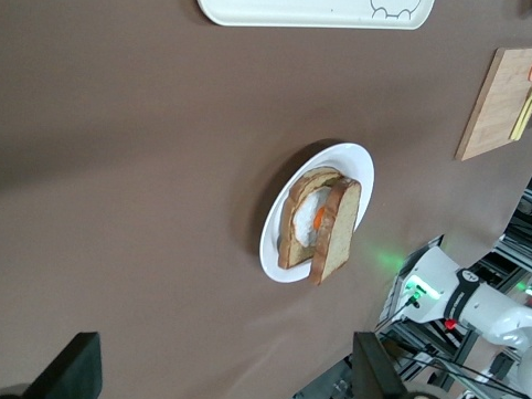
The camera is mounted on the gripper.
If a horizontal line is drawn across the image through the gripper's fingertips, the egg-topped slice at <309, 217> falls above it.
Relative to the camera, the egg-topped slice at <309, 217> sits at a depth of 58cm.
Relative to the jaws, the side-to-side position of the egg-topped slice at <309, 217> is 8cm to the right.
